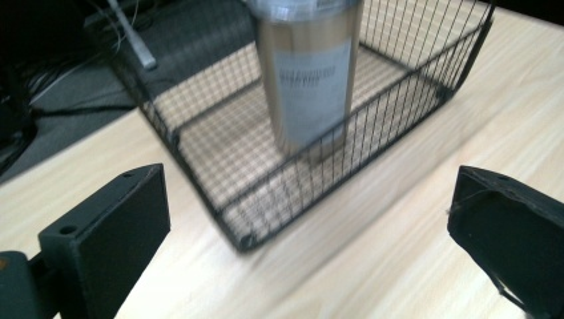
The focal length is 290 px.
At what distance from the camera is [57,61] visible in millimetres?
1723

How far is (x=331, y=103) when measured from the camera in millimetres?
255

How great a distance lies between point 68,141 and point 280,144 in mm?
1425

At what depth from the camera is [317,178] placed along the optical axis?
0.311 m

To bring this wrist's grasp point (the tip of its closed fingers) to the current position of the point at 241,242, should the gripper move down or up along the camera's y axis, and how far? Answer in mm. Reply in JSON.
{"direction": "down", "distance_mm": 72}

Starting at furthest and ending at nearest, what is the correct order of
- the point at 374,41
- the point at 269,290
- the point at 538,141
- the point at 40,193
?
the point at 374,41 > the point at 40,193 > the point at 538,141 > the point at 269,290

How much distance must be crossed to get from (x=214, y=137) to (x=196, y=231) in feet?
0.415

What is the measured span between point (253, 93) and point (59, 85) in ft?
5.721

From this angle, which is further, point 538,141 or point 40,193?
point 40,193

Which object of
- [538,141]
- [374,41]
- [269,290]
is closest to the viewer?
[269,290]

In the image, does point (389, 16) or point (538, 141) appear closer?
point (538, 141)

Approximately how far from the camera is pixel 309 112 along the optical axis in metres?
0.259

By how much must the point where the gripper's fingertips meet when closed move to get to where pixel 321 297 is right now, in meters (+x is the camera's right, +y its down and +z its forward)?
(0.024, 0.110, 0.132)

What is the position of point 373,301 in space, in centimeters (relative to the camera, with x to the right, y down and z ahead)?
(7.6, 11.8, 23.9)

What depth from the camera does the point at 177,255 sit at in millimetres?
285

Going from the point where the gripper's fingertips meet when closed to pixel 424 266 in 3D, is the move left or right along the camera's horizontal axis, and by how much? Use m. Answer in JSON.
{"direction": "right", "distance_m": 0.114}

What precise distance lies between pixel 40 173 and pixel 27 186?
0.021 m

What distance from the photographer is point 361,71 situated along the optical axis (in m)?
0.406

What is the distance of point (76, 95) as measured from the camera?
1.545 metres

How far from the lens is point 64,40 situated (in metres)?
1.515

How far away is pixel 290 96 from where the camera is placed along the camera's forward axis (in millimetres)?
249

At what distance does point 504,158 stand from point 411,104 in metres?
0.113

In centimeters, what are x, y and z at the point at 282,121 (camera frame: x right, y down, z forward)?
(0.0, -3.7, 27.9)

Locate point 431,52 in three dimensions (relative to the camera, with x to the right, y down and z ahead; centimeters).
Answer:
(21.3, -15.3, 41.0)

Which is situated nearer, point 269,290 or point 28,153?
point 269,290

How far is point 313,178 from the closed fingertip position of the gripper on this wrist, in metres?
0.200

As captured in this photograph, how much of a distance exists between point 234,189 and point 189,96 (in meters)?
0.185
